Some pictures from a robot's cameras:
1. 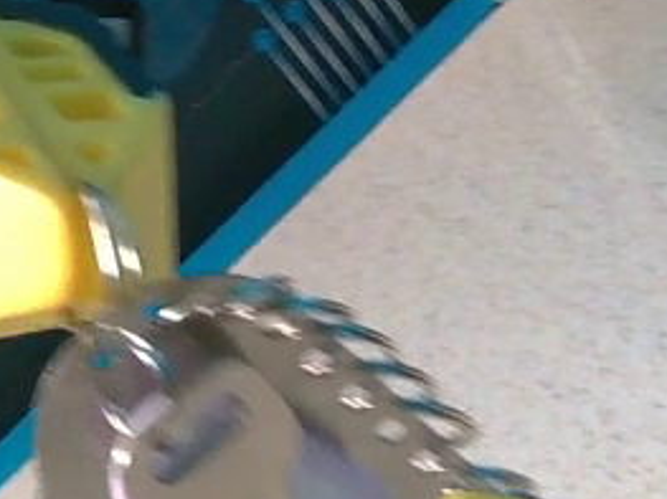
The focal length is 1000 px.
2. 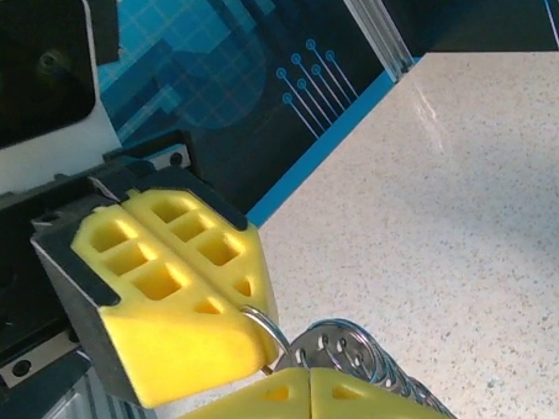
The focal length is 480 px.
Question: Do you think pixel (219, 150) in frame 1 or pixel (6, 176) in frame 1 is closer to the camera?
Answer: pixel (6, 176) in frame 1

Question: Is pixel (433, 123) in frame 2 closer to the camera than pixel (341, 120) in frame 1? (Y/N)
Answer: Y

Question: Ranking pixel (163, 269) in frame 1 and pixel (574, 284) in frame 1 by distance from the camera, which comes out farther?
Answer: pixel (574, 284) in frame 1

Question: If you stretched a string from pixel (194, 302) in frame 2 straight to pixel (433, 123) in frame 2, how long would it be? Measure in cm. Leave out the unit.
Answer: 62.6

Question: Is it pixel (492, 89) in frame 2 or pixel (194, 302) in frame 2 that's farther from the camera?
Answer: pixel (492, 89) in frame 2

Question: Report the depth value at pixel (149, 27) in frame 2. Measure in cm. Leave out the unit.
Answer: 70.9

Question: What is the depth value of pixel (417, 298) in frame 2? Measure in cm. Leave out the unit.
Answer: 49.1

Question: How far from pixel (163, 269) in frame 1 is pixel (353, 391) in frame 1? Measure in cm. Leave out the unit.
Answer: 3.4

